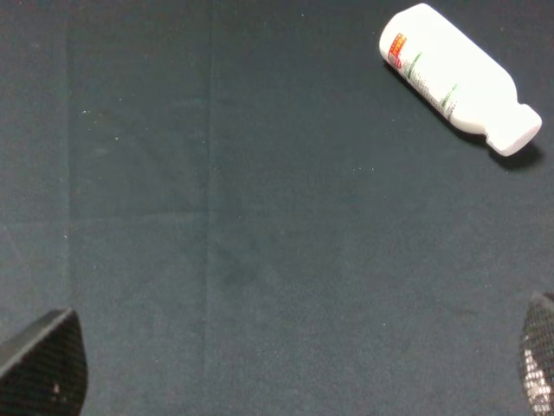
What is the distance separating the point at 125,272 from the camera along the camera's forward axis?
37.8cm

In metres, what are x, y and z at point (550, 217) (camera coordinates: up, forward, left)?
(-0.010, 0.415, -0.214)

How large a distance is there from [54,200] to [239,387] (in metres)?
0.201

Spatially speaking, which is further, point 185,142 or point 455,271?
point 185,142

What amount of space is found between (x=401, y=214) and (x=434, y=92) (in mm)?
113

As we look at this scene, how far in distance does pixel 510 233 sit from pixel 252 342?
0.702 feet

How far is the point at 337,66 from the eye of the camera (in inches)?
19.39

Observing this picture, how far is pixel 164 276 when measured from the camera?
37.7 cm

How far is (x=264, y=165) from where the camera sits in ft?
1.415

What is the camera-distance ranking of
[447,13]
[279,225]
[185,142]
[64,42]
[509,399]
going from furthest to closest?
[447,13]
[64,42]
[185,142]
[279,225]
[509,399]

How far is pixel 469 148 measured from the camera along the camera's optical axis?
448mm

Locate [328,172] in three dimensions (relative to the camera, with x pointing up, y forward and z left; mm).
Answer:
(27, 430, -43)

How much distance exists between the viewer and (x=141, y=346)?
0.352m

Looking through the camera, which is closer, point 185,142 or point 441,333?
point 441,333

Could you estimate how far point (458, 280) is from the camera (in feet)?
1.263

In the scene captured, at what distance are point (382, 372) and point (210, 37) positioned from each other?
33.8 centimetres

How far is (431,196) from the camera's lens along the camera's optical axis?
0.422 m

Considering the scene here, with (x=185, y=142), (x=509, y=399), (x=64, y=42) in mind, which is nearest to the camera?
(x=509, y=399)

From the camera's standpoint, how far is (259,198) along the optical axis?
1.358 feet

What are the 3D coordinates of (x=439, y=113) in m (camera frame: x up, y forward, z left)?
(0.081, 0.466, -0.143)

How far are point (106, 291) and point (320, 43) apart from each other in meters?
0.302

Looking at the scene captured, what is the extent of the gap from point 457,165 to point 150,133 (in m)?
0.257
